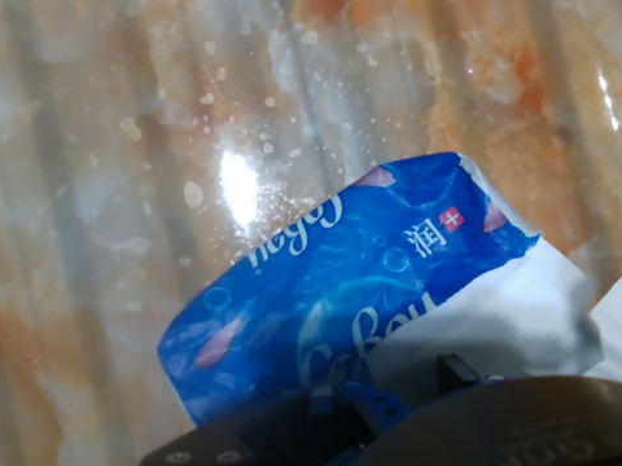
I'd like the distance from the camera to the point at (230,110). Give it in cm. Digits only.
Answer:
26
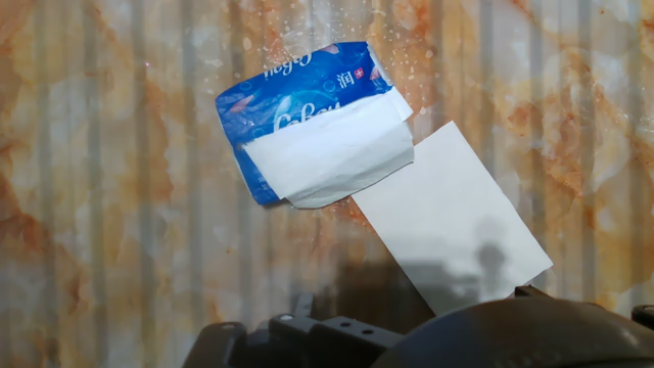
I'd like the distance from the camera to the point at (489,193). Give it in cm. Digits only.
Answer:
43
